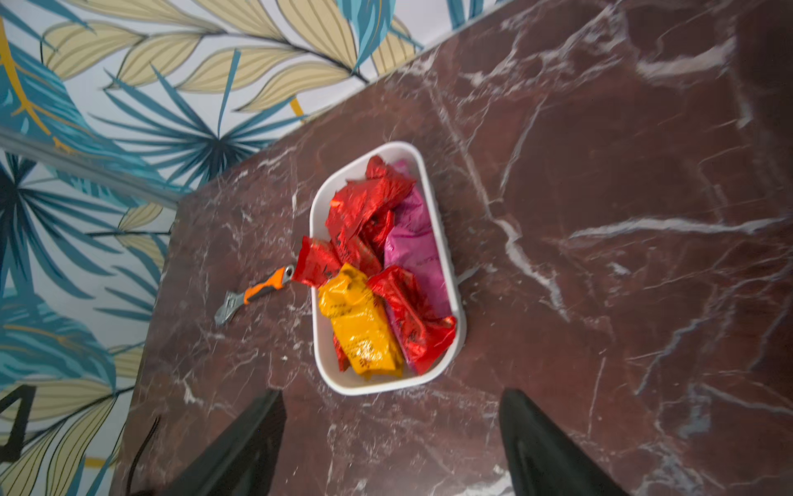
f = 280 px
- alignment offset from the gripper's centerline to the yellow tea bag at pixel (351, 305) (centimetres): left: 3.8 and down: 7.8
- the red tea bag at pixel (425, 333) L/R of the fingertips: right
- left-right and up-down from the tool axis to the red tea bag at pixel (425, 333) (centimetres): right: 2.7 and down: 7.1
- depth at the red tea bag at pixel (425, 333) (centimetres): 22.3
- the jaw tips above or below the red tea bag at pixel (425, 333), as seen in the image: below
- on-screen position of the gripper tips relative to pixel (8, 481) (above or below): above
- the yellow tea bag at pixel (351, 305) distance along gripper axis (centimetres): 14.9
